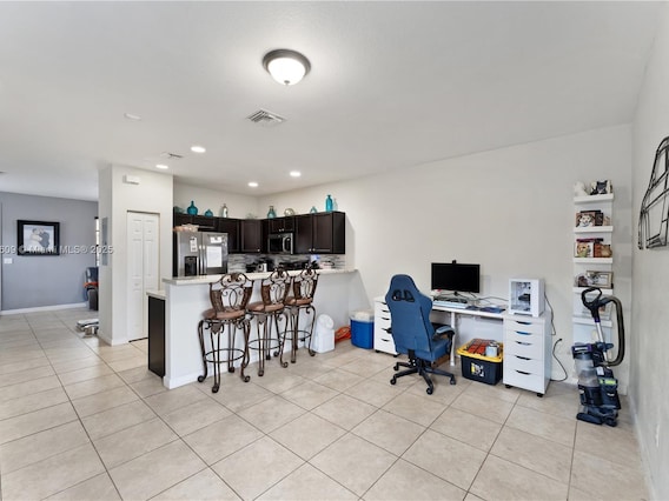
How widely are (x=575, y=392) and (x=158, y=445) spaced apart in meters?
3.77

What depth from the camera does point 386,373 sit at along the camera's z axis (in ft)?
12.1

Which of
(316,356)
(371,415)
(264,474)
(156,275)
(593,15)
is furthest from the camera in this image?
(156,275)

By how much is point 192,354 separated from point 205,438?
124 cm

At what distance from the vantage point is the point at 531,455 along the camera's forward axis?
220 centimetres

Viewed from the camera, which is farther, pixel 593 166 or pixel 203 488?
pixel 593 166

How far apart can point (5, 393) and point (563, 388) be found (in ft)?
18.3

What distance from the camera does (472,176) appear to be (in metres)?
4.08

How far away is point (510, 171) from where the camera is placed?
148 inches

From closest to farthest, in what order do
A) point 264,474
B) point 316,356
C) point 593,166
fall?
point 264,474
point 593,166
point 316,356

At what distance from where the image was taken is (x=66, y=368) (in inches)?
152

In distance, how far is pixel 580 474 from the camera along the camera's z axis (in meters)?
2.01

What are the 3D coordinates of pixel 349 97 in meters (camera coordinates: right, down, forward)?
(0.12, -1.23, 2.58)

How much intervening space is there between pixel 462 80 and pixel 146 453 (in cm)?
346

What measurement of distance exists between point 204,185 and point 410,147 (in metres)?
4.04

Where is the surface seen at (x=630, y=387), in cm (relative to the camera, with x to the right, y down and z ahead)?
(265, 122, 283)

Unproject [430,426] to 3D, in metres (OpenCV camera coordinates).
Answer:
(0.77, 1.41, 2.58)

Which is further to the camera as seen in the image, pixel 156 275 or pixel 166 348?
pixel 156 275

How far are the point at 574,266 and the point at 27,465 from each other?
4.84 meters

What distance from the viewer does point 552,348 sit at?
3.48m

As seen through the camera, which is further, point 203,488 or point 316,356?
point 316,356

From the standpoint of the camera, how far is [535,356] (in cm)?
312

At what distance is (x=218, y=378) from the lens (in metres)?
3.26
